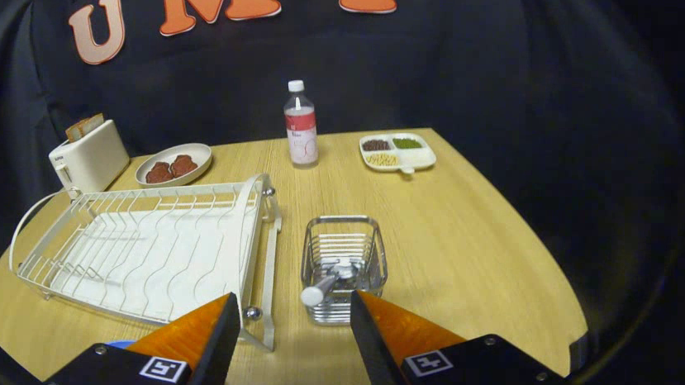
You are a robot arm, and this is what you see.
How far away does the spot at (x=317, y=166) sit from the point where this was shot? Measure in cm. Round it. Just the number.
53

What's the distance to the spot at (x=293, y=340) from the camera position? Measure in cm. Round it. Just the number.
22

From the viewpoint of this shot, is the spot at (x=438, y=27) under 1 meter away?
yes

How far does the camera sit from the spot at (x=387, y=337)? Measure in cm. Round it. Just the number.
9

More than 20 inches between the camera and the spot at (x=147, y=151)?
yes

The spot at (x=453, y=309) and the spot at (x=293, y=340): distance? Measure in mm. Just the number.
168

